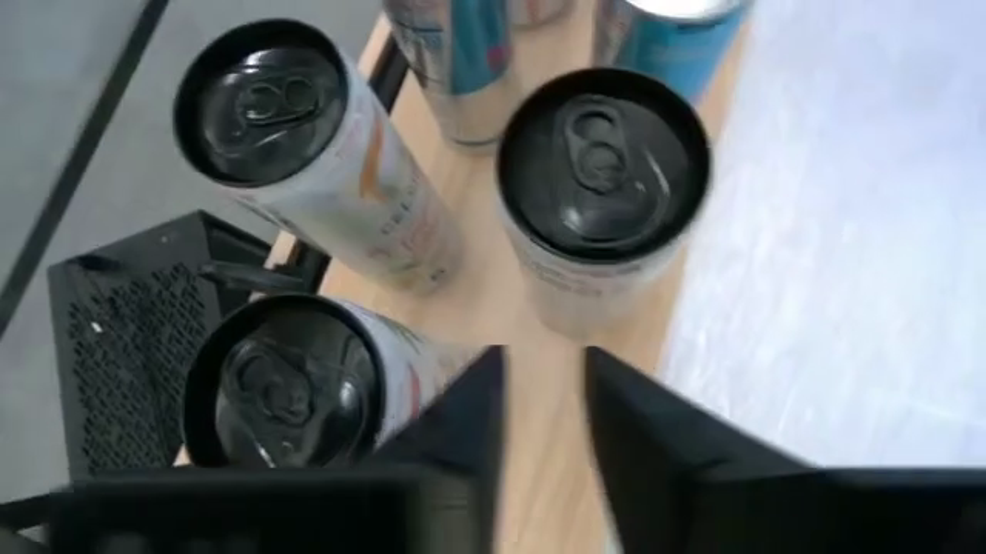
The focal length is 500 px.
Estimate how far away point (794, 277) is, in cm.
29.4
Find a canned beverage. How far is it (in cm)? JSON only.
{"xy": [285, 133], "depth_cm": 14.4}
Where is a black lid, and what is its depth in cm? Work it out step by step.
Pixel: (262, 99)
Endpoints: (196, 168), (326, 39)
Size in pixels = √((326 - 196)² + (168 - 39)²) = 183 px
Actual size ≈ 5.4 cm
Distance = focal length × actual size / size in pixels = 500 × 5.4 / 183 = 14.8 cm
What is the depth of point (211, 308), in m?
0.638
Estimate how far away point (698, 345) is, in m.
0.291
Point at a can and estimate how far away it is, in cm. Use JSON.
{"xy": [663, 37], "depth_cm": 16.9}
